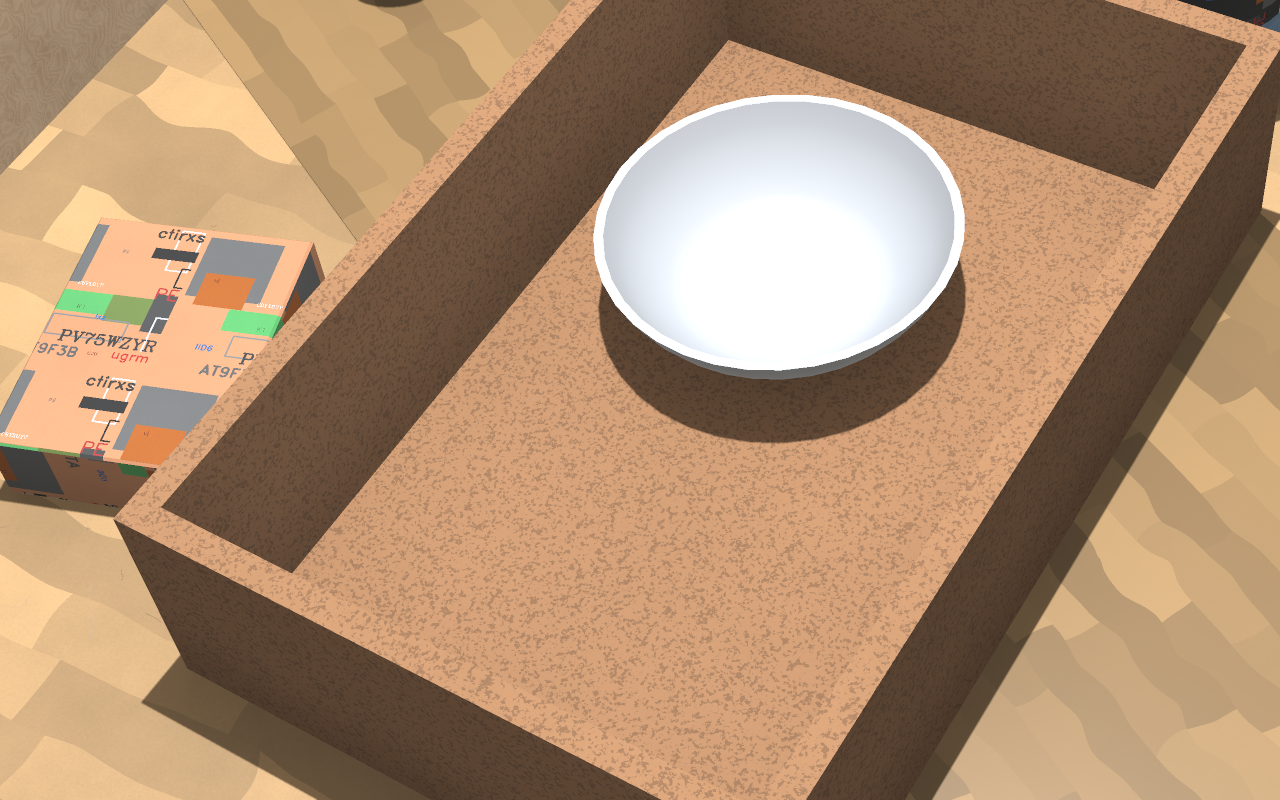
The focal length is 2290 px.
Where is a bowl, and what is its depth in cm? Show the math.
Position in the image: (779, 235)
Endpoints: (593, 237), (963, 237)
Size in the image = 963 - 593 = 370 px
True size ≈ 11.2 cm
Depth = focal length × true size / size in the image = 2290 × 11.2 / 370 = 69.3 cm
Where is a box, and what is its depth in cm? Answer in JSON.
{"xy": [143, 353], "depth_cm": 70.4}
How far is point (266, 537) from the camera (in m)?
0.66
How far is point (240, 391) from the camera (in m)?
0.62
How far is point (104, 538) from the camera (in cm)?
69.5
